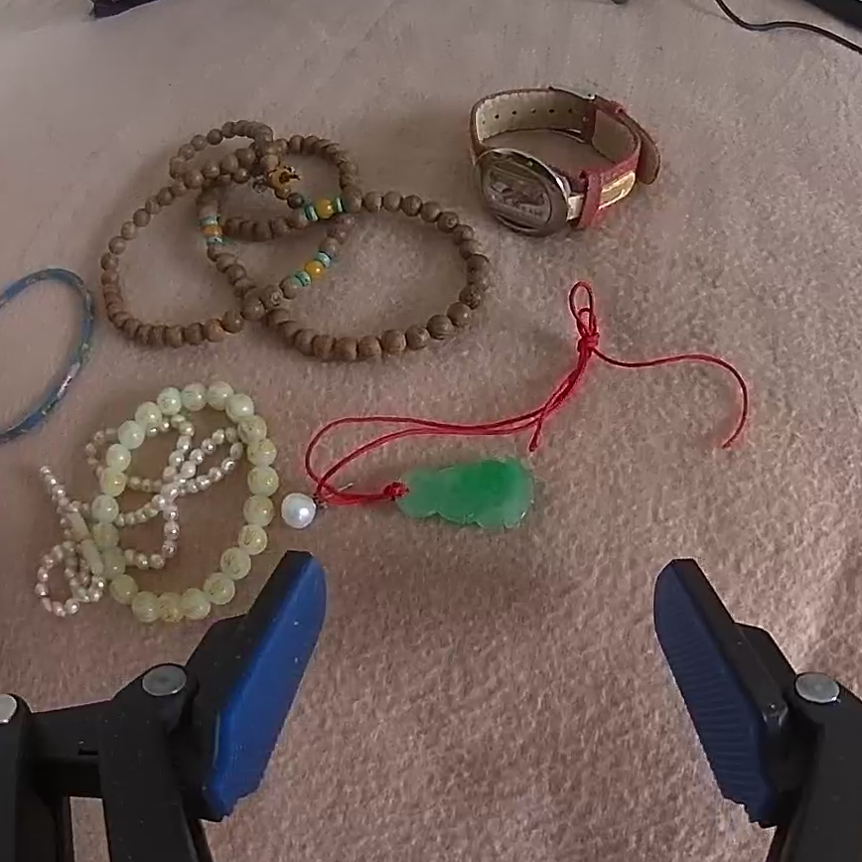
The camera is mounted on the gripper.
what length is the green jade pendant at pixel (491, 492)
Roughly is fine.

Roughly 1 inch.

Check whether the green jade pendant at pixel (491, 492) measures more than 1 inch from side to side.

No.

